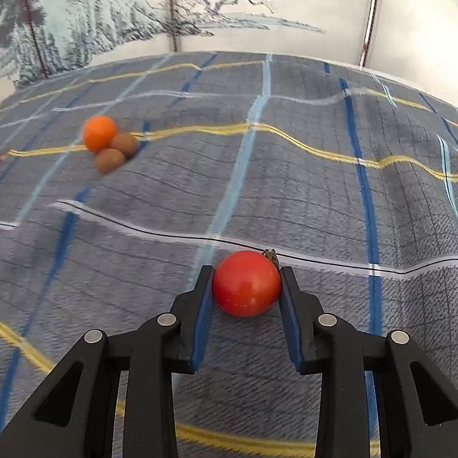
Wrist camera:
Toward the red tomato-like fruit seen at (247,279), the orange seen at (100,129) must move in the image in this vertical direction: down.
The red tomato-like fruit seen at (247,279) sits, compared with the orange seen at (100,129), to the right in the photo.
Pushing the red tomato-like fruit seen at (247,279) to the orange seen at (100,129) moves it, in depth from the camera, farther
